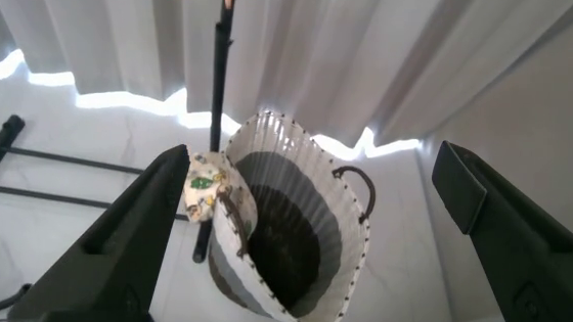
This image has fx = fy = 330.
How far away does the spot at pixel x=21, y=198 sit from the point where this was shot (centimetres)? 101.4 cm
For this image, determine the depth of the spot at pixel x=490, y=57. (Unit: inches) 42.7 in
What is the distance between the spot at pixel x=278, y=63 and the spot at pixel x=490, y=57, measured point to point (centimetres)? 70.6 cm
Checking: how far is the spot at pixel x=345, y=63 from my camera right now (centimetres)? 109.3 cm
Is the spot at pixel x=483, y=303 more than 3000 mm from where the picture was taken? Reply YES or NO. NO
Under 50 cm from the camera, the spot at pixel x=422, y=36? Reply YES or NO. NO
